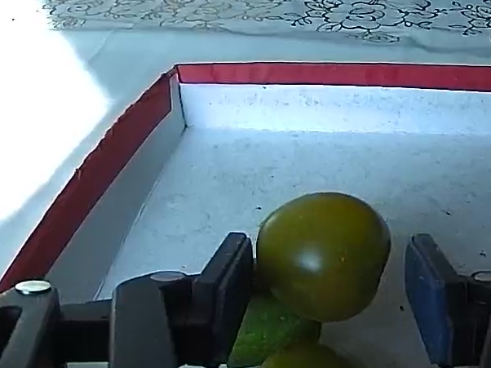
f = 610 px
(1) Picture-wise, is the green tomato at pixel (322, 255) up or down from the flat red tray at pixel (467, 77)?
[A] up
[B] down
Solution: B
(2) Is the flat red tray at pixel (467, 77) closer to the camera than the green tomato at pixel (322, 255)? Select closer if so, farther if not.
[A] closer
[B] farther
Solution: B
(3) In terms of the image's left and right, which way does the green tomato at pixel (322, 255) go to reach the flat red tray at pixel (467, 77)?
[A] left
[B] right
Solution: B
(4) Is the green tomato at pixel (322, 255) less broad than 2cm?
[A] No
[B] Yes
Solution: A
